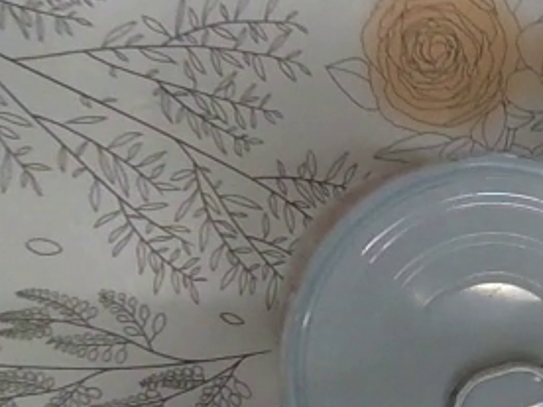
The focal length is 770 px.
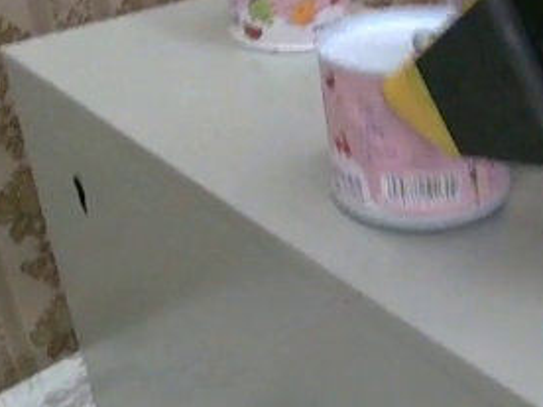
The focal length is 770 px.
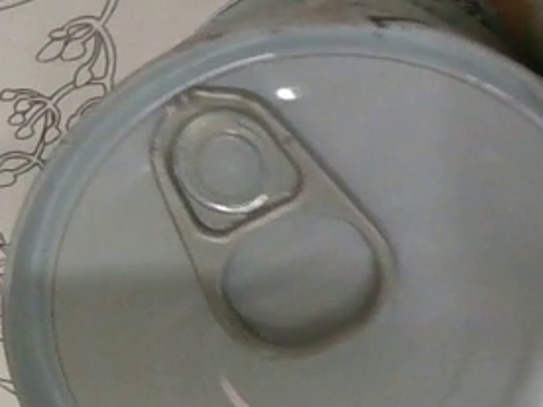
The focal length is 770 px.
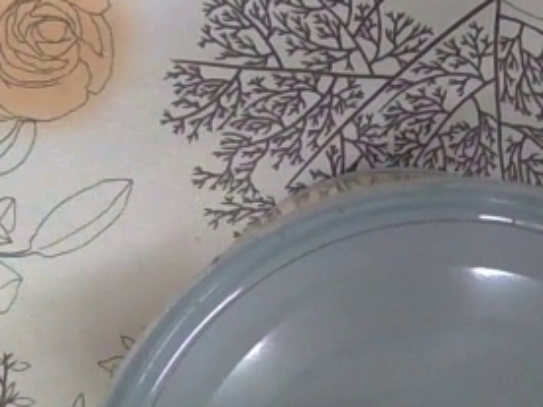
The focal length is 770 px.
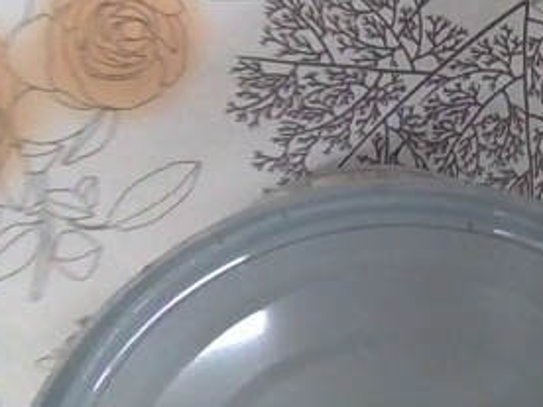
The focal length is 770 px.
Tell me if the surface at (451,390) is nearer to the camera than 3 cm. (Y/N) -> N
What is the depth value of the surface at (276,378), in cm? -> Roughly 7.3 cm.
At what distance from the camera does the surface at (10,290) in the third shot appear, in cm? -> That's 8.8 cm.
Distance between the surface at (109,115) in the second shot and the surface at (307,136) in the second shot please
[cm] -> 10.0 cm
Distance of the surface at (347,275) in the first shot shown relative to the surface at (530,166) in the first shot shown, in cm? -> It's about 3.7 cm.
